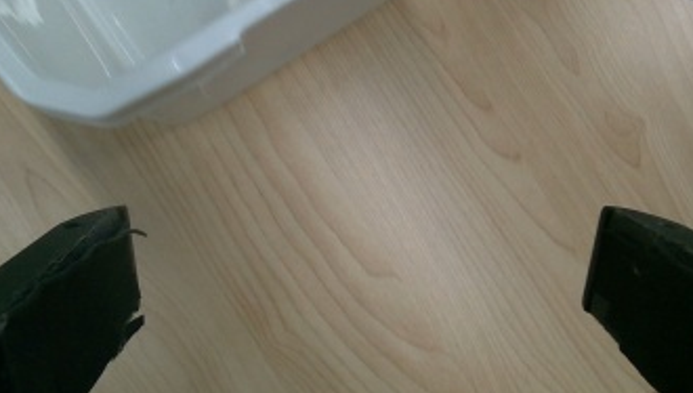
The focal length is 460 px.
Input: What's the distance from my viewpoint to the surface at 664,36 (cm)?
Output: 27.7 centimetres
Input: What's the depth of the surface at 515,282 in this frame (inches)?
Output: 10.5 inches
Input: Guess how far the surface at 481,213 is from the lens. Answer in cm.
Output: 26.0 centimetres
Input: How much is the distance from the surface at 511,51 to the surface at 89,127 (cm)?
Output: 22.8 centimetres
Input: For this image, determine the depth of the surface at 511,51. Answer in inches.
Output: 10.2 inches
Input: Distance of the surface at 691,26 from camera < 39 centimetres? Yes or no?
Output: Yes
